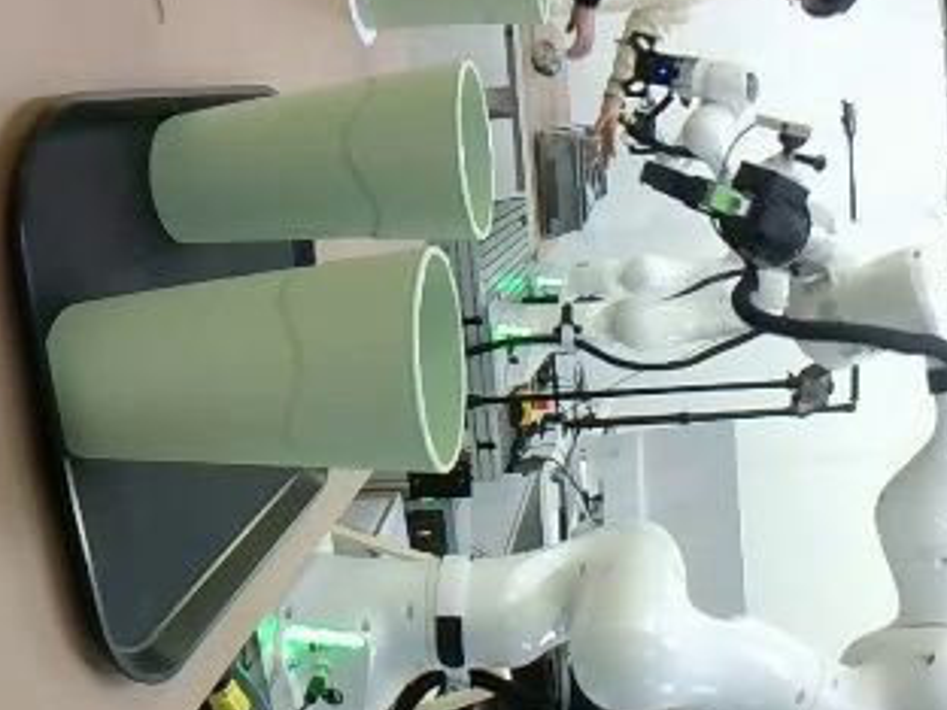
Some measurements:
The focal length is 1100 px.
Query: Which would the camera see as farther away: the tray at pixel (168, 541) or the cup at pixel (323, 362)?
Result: the tray
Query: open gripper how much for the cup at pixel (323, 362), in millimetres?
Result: approximately 72 millimetres
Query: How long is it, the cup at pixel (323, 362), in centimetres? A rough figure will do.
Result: approximately 17 centimetres
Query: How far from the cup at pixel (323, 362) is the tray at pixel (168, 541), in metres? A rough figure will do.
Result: approximately 0.19 metres
